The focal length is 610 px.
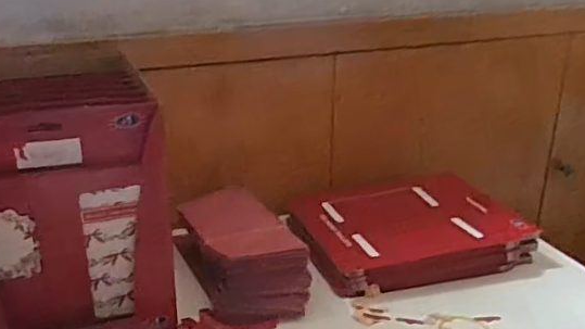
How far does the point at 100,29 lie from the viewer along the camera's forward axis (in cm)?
74.8

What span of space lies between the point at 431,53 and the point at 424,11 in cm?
6.1

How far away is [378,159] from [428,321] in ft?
1.04

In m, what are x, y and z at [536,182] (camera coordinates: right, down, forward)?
(0.409, 0.033, 1.075)

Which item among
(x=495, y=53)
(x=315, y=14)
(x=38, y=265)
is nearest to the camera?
(x=38, y=265)

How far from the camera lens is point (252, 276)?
639mm

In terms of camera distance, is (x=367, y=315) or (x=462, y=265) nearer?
(x=367, y=315)

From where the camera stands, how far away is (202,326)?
2.045 ft

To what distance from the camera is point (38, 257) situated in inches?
21.41

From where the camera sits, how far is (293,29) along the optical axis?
839mm

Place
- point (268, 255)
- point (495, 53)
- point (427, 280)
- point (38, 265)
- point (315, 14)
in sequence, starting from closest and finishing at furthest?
1. point (38, 265)
2. point (268, 255)
3. point (427, 280)
4. point (315, 14)
5. point (495, 53)

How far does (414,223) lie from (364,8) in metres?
0.31

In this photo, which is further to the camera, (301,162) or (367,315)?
(301,162)

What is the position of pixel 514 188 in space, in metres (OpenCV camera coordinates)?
(0.370, 0.042, 1.062)

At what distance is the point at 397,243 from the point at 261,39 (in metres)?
0.32

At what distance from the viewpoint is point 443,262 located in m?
0.72

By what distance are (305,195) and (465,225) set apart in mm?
227

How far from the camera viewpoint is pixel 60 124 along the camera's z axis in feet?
1.71

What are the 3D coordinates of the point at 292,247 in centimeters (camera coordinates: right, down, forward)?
(0.0, 9.0, 66.4)

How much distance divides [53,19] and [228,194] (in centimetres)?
30.0

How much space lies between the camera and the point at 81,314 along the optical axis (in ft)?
1.91

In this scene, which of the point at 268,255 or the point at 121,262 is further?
the point at 268,255

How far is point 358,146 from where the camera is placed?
0.91 meters
